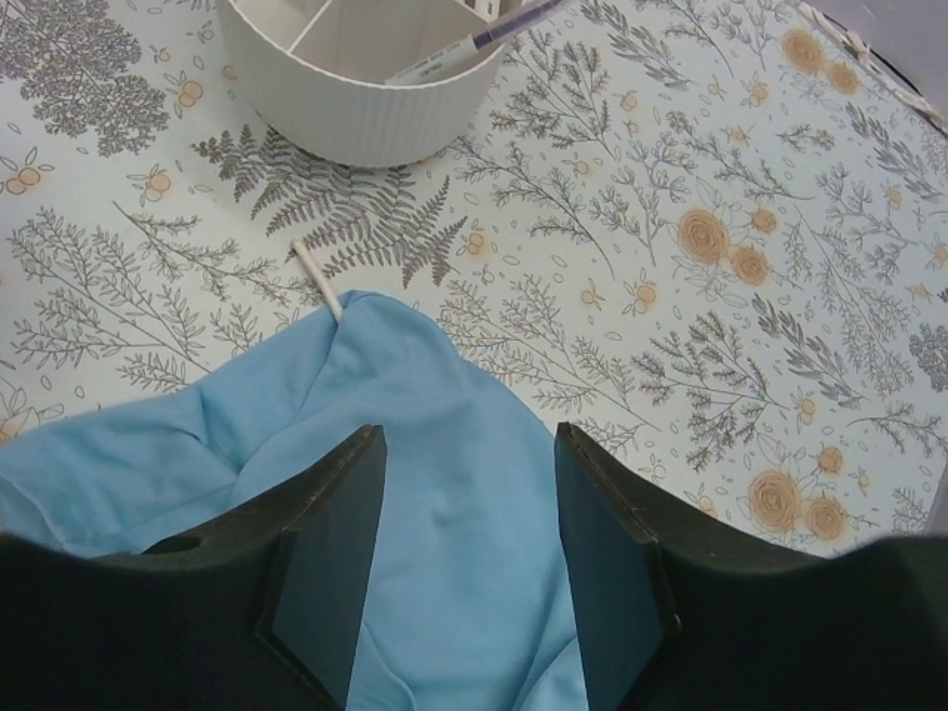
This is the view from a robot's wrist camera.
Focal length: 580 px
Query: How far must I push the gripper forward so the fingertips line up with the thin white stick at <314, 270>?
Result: Still 16.0 cm.
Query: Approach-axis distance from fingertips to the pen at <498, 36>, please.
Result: That'd be 20.7 cm.
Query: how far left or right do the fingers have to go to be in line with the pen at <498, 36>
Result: My estimate is 1.1 cm right.
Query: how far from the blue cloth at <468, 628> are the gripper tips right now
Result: It's 18.6 cm.
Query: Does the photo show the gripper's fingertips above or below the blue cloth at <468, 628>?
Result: In the photo, the gripper's fingertips are above the blue cloth at <468, 628>.
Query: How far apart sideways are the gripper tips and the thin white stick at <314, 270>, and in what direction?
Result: 8.6 cm left or so.
